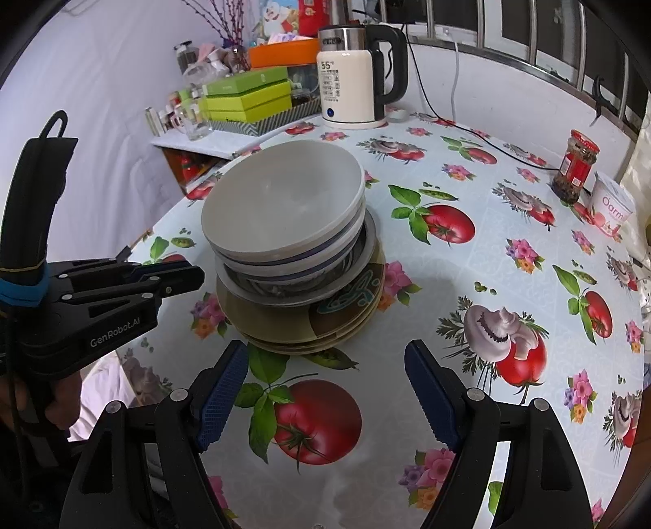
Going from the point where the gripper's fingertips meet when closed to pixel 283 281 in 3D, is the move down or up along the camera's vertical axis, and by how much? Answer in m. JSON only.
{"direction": "up", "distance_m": 0.034}

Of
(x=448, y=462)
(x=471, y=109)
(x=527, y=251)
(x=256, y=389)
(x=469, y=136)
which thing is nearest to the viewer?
(x=448, y=462)

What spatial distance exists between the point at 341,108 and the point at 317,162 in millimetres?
359

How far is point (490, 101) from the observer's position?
1.410 ft

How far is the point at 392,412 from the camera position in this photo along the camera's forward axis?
162 millimetres

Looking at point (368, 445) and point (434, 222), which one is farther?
point (434, 222)

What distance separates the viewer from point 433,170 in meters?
0.336

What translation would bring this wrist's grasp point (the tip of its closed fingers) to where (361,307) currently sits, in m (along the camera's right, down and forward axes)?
(0.026, -0.014, 0.051)

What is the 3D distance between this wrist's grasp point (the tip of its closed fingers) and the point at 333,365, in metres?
0.069

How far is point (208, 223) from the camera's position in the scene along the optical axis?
5.86 inches

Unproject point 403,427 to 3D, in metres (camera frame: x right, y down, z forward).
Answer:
(0.058, 0.110, 0.153)

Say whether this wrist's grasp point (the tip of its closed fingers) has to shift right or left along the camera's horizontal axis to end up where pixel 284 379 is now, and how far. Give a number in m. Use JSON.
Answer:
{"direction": "left", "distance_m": 0.033}

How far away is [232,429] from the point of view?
16.3cm

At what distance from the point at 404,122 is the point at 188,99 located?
785 millimetres

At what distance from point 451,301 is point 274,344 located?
159 millimetres

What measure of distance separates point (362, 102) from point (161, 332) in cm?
51.0

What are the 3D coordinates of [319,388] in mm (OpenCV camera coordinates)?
(-4, 86, 179)

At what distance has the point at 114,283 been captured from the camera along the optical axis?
138 millimetres

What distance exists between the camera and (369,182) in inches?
12.84

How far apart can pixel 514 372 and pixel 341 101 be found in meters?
0.517

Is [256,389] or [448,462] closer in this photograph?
[448,462]

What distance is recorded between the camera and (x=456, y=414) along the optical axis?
65 millimetres

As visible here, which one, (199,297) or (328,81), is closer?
(199,297)

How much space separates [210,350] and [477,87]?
79.5cm

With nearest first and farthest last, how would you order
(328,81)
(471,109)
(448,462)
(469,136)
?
(448,462) < (328,81) < (469,136) < (471,109)

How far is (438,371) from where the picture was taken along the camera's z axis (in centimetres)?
8.6

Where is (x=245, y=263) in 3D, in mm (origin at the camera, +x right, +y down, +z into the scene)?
(-44, -7, 134)
